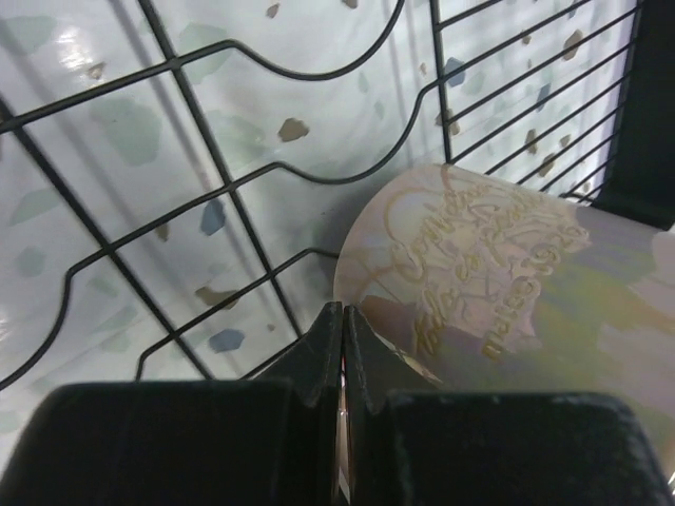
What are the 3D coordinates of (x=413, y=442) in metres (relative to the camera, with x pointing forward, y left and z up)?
(0.031, -0.005, -0.014)

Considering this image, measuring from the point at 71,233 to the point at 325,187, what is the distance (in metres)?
0.092

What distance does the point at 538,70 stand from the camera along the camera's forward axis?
22.5cm

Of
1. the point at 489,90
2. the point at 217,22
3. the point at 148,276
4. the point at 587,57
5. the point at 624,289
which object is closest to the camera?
the point at 624,289

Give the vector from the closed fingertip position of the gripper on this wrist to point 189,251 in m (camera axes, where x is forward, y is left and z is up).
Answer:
(0.000, 0.055, 0.021)

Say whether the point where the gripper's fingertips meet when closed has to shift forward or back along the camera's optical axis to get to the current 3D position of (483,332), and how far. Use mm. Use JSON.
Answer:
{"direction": "back", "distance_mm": 37}

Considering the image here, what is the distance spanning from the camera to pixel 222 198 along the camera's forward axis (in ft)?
0.489

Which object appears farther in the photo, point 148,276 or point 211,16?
point 148,276

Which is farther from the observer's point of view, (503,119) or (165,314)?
(503,119)

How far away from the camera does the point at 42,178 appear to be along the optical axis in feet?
0.376

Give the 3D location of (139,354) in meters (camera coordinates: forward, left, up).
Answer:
(0.155, 0.078, -0.036)

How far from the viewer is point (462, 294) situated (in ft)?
0.394

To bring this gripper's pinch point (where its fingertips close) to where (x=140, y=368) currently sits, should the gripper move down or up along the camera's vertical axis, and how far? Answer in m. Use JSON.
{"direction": "down", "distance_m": 0.024}

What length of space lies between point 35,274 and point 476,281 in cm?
13.1

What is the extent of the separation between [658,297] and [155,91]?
14.8cm

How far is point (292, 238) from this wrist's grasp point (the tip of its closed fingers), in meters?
0.043

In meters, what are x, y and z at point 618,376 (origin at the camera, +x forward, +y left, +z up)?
(0.094, -0.063, -0.027)

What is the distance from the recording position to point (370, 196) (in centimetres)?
19.1

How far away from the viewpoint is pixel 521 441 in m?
0.031

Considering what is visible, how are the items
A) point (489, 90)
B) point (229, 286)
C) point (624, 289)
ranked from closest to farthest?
point (624, 289) < point (229, 286) < point (489, 90)

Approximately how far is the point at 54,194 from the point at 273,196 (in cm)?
7.1

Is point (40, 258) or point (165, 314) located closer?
point (40, 258)

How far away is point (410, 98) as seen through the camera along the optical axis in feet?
0.595

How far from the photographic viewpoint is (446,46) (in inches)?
7.13

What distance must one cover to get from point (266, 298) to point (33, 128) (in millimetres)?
101

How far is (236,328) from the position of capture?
0.177 m
